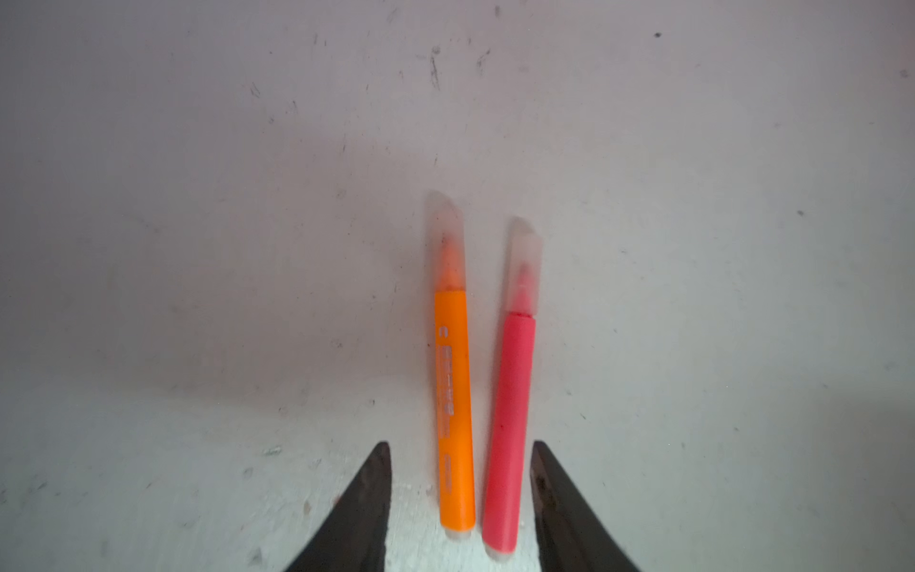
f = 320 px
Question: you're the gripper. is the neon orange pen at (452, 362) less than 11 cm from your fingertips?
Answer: Yep.

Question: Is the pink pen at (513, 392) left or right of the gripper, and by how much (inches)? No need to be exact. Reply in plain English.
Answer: Lining my fingers up with the pink pen at (513, 392) takes a sideways move of 1 in to the right.

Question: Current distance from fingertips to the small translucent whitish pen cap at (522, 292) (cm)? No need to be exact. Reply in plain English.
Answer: Right now, the small translucent whitish pen cap at (522, 292) is 8 cm from the gripper tips.

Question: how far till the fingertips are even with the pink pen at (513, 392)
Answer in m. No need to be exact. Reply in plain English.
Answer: The along-axis distance from the fingertips to the pink pen at (513, 392) works out to 0.05 m.

